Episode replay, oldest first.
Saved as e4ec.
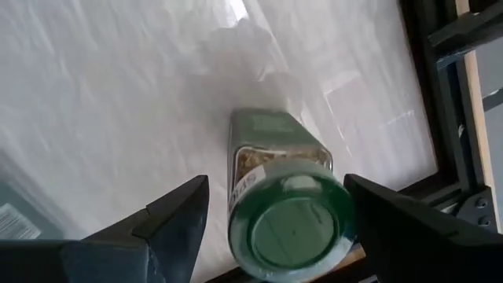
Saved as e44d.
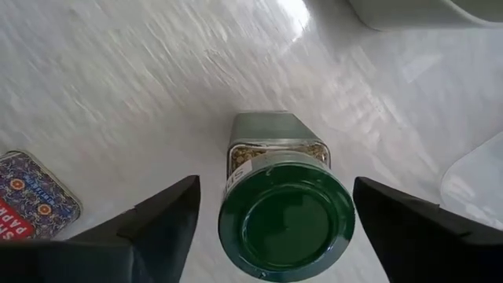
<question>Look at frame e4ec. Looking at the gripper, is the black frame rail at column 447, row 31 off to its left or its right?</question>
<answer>right</answer>
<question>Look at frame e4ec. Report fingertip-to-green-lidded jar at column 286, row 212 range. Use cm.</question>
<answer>roughly 3.2 centimeters</answer>
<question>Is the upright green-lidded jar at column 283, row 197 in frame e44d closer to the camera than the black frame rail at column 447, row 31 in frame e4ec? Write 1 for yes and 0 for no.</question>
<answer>1</answer>
